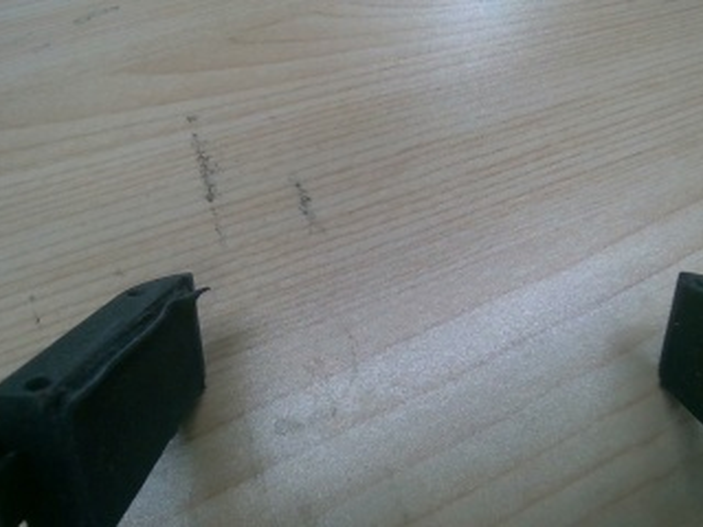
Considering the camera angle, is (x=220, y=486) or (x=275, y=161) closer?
(x=220, y=486)

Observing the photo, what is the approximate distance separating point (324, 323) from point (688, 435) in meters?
0.08

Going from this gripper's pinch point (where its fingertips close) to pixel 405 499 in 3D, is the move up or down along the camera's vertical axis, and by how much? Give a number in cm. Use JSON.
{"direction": "down", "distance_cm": 3.6}

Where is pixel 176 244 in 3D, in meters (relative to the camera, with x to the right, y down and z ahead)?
(-0.041, -0.004, 0.114)

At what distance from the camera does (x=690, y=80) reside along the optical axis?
0.13 m

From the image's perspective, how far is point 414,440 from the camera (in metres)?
0.09

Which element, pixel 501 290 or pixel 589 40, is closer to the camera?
pixel 501 290

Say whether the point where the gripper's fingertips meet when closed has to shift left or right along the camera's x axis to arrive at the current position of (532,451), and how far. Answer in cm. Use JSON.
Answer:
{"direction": "right", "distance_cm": 1.9}

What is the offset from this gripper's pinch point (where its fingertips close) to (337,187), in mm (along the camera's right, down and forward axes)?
(-19, -26, 6)

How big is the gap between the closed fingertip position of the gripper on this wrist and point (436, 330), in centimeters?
1.3

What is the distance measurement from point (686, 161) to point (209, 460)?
13.2 cm

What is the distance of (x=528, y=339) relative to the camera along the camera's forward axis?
0.10 metres

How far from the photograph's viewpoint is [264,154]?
0.12 metres

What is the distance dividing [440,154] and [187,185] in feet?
0.21

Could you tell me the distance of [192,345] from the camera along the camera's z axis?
0.273 ft

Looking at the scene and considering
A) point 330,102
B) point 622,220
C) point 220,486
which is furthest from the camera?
point 330,102

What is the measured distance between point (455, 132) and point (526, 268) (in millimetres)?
42

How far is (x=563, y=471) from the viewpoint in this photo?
88 millimetres

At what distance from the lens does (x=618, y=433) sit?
9.0cm

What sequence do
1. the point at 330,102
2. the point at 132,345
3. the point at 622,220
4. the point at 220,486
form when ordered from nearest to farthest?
1. the point at 132,345
2. the point at 220,486
3. the point at 622,220
4. the point at 330,102

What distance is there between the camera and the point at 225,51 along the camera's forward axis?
142 mm

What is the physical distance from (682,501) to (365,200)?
8.9cm

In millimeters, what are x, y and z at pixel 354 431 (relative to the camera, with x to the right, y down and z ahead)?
(1, 33, 93)

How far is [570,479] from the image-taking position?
8.7 centimetres

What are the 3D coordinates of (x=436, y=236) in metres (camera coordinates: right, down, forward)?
(0.020, -0.006, 0.111)

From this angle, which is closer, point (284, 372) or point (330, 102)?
point (284, 372)

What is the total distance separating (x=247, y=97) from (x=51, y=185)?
0.179 feet
